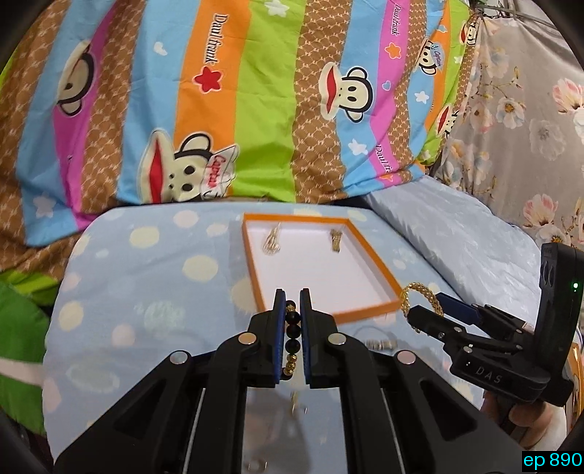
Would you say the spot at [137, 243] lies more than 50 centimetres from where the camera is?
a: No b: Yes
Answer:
a: No
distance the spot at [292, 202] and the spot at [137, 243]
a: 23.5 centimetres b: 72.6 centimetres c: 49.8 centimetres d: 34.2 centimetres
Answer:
d: 34.2 centimetres
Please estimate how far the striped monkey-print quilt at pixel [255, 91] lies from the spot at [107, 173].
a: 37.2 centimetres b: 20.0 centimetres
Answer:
a: 37.2 centimetres
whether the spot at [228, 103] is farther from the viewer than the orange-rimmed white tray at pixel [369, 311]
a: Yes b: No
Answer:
a: Yes
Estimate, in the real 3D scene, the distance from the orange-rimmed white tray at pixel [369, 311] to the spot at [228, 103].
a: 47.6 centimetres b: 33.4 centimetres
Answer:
a: 47.6 centimetres
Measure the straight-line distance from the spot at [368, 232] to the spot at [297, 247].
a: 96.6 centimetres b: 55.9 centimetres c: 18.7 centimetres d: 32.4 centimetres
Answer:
c: 18.7 centimetres
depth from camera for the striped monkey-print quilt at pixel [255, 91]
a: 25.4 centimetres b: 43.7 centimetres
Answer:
b: 43.7 centimetres
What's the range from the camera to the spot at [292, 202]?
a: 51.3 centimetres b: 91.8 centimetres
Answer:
a: 51.3 centimetres
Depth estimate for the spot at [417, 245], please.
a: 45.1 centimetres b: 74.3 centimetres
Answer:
a: 45.1 centimetres
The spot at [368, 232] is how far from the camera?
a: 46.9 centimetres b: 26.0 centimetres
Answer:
a: 46.9 centimetres
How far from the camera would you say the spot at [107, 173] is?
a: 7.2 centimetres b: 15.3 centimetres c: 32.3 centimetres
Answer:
c: 32.3 centimetres
